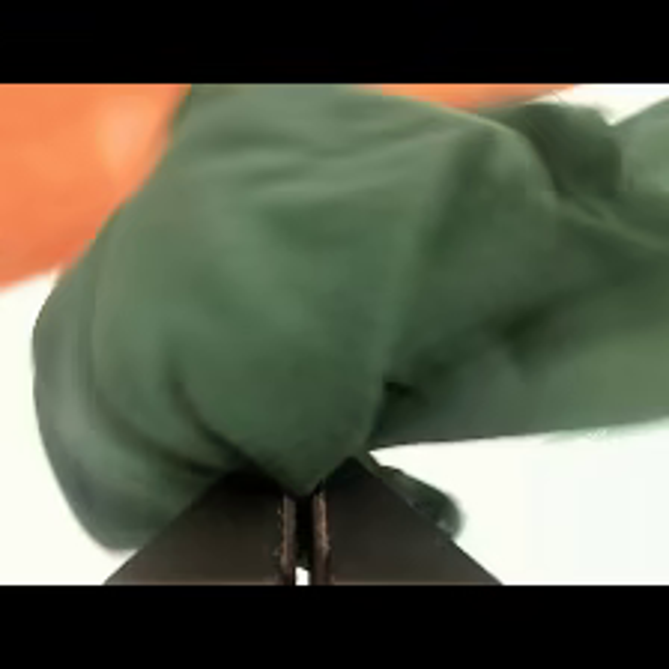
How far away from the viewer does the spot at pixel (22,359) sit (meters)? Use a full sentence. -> From the lens, the spot at pixel (22,359) is about 0.638 m away.
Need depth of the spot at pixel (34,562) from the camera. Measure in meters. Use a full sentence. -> The estimated depth of the spot at pixel (34,562) from the camera is 0.577 m.
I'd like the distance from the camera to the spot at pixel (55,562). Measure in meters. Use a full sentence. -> Measured from the camera, the spot at pixel (55,562) is 0.579 m away.
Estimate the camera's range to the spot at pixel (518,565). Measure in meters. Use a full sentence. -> From where the picture was taken, the spot at pixel (518,565) is about 0.617 m away.
